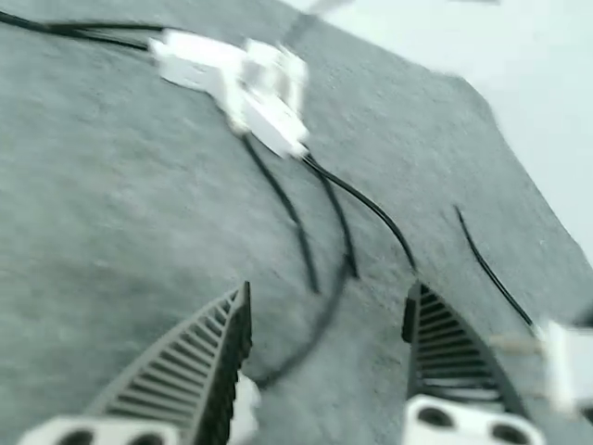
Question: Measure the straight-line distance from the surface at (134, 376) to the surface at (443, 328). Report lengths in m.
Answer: 0.069 metres

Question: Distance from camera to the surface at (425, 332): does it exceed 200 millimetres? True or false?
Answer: false

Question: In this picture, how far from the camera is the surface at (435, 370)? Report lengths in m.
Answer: Close to 0.090 metres.

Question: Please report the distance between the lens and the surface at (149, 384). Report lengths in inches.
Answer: 3.3 inches, roughly.

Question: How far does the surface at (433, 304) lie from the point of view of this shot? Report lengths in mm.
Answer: 108 millimetres from the camera.

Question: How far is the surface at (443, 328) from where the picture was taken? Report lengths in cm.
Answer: About 9.9 centimetres.

